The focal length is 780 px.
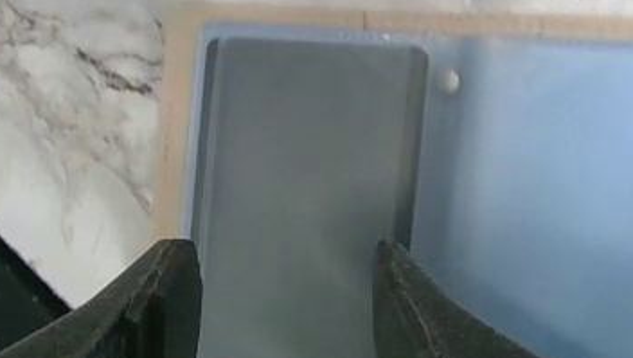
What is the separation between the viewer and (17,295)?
0.249 meters

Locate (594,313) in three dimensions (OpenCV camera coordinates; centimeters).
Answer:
(5.8, 2.8, 16.3)

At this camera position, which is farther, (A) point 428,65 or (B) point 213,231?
(B) point 213,231

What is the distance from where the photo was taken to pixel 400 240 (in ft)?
0.598

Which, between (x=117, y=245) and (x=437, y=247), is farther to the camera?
(x=117, y=245)

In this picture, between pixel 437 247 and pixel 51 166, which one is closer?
pixel 437 247

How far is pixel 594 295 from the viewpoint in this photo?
163 mm

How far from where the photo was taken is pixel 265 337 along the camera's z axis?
199mm

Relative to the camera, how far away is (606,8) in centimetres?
16.9

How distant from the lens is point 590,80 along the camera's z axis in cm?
16.7

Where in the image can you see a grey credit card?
(308,195)

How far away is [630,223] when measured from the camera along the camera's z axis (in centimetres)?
16.2

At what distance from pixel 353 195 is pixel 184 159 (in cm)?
5.4

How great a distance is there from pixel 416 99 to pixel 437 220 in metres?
0.028

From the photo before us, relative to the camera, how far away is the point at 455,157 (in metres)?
0.178

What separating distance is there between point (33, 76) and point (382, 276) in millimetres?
158

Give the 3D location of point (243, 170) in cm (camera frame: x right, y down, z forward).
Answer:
(-1.9, -0.2, 20.0)

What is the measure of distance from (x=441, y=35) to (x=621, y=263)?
0.213 feet
